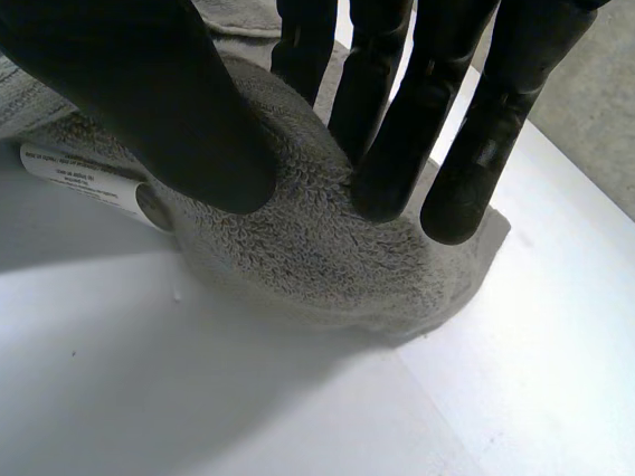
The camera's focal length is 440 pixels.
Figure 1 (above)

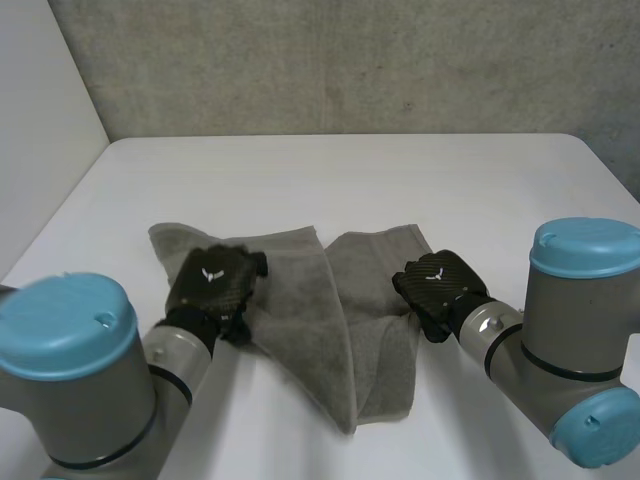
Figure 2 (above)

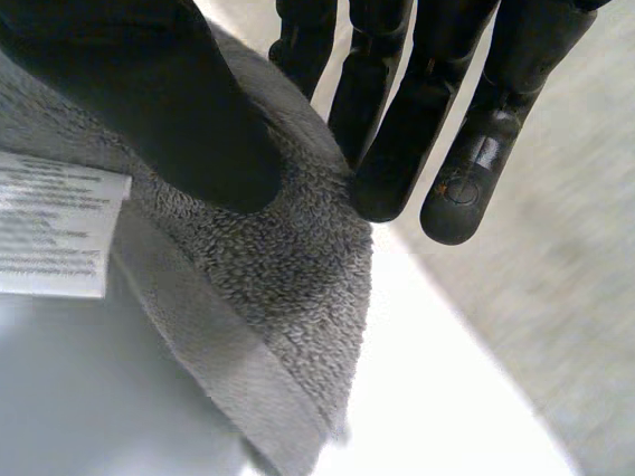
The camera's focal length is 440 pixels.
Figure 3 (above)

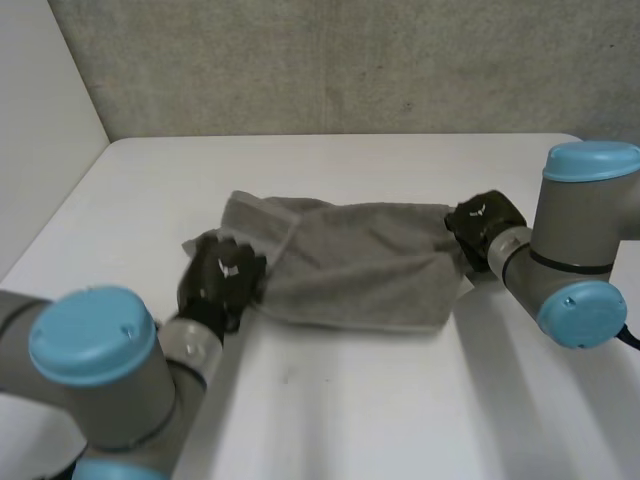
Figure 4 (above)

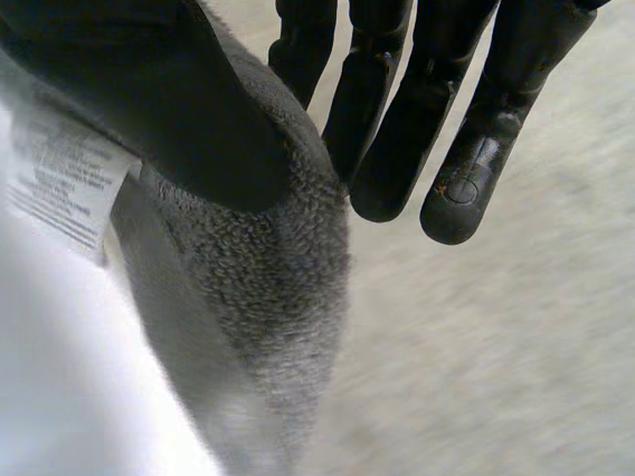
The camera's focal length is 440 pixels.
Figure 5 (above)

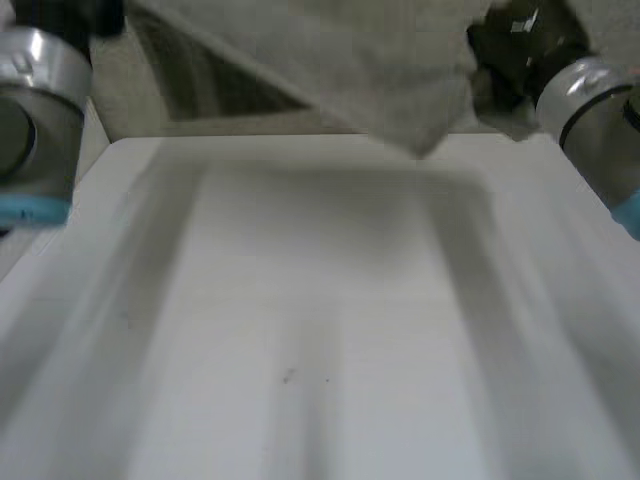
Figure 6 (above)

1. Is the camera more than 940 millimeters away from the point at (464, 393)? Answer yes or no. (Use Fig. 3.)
No.
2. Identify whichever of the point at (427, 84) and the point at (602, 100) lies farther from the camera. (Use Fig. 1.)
The point at (602, 100).
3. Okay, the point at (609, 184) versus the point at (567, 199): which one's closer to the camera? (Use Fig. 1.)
The point at (567, 199).
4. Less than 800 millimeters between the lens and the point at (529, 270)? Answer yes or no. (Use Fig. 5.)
Yes.
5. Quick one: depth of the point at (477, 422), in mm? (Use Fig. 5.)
542 millimeters.
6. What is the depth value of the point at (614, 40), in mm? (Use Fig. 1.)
553 millimeters.
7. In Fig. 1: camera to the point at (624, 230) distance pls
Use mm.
529 millimeters.
